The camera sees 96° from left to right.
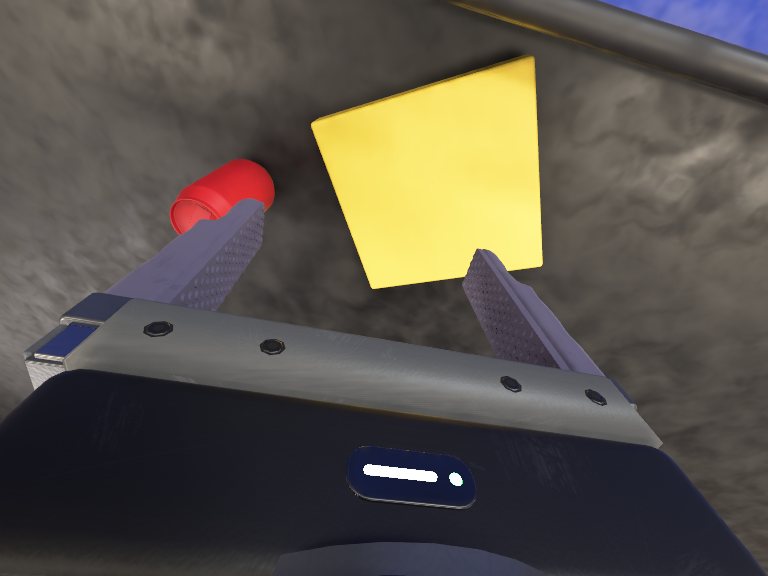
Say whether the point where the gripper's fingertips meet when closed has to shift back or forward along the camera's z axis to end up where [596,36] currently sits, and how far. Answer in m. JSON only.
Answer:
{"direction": "forward", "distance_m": 0.020}

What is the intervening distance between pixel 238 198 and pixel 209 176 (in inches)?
1.25

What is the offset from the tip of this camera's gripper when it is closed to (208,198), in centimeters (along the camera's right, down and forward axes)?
(-13.3, -4.9, 9.2)

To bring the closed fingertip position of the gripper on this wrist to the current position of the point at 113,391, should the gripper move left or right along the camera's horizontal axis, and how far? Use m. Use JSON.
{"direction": "left", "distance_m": 0.032}

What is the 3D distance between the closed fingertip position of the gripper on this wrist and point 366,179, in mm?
154

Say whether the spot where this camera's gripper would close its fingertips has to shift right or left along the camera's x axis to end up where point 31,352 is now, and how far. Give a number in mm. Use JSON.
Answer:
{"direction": "left", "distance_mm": 60}

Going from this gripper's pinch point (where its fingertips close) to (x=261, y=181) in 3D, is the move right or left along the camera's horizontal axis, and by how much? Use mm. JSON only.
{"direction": "left", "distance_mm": 109}

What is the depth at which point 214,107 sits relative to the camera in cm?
32.5

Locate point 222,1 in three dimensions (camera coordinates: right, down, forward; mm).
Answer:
(-128, -226, 274)

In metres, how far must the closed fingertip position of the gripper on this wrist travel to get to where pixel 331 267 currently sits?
0.23

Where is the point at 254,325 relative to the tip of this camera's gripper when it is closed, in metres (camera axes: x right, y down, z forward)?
(-0.020, 0.030, -0.113)

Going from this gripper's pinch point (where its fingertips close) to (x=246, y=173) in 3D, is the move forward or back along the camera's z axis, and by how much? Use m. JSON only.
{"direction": "forward", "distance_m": 0.135}

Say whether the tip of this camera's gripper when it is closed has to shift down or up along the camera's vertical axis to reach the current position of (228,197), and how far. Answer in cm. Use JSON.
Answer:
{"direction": "up", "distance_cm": 5.3}

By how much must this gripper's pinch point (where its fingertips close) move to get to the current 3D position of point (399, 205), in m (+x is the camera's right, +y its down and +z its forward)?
(0.022, -0.056, 0.143)

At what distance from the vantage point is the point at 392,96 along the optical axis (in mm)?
283

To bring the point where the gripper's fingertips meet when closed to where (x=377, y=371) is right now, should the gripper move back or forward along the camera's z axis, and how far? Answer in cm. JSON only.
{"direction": "back", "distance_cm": 11.6}

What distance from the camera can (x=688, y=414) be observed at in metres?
0.45

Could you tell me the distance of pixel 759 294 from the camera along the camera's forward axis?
0.34 meters

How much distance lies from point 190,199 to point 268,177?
9.0 centimetres

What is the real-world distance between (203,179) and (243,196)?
0.03 meters
